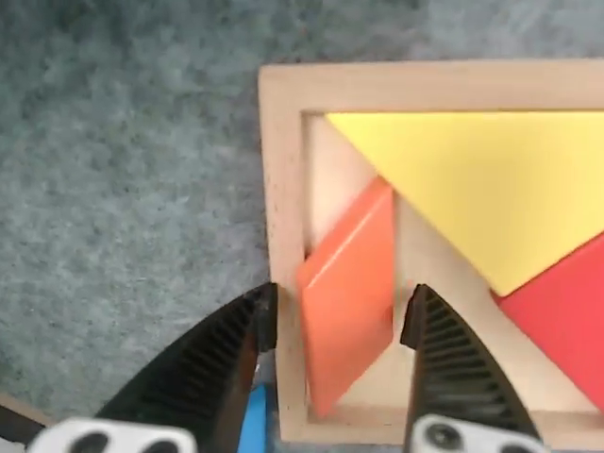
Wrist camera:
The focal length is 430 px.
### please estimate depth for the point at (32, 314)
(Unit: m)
It's 0.132 m away.

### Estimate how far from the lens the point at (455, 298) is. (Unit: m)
Maybe 0.134 m.

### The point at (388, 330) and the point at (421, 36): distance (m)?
Roughly 0.083 m in a straight line.

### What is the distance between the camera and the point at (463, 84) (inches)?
The depth is 3.9 in.

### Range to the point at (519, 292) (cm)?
I'd say 12.2 cm.

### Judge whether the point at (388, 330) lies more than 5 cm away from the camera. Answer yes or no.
Yes.

